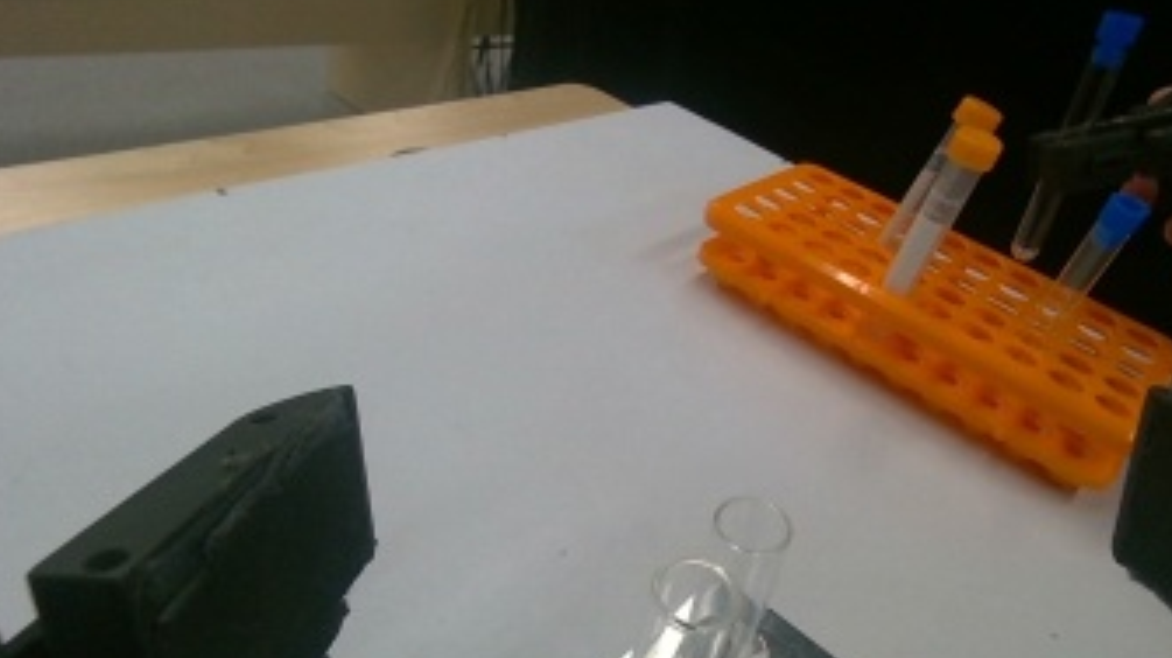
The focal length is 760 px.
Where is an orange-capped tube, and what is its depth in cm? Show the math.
Pixel: (974, 152)
Edge pixels: (882, 285), (985, 131)
Apparent size = √((985 − 882)² + (285 − 131)²) = 185 px
Real size ≈ 8.2 cm
Depth = focal length × real size ÷ apparent size = 760 × 8.2 ÷ 185 = 33.7 cm
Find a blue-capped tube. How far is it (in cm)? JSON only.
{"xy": [1128, 211], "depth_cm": 31.3}
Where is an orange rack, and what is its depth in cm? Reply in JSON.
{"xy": [1040, 390], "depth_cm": 33.9}
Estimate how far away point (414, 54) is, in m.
1.85
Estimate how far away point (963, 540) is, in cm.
32.1
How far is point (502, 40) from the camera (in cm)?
180.7
